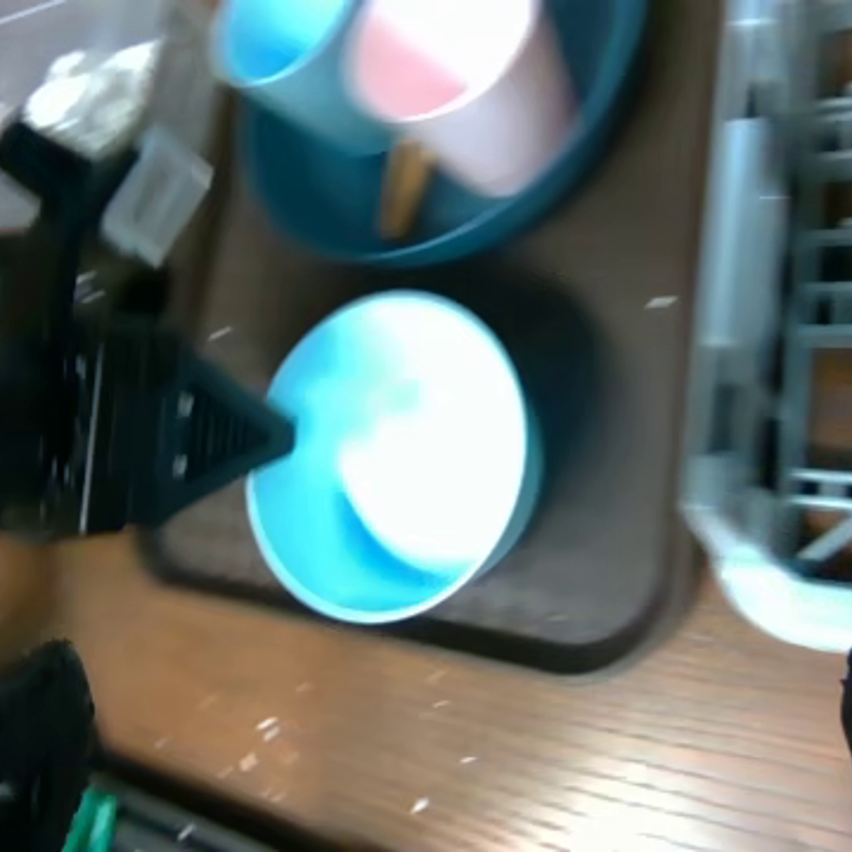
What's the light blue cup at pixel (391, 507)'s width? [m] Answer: 0.123
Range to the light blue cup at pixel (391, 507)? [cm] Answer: 33.2
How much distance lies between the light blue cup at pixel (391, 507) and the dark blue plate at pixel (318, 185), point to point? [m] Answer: 0.174
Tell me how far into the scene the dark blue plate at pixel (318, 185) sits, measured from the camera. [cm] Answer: 39.1
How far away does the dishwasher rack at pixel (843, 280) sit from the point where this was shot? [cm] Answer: 27.0
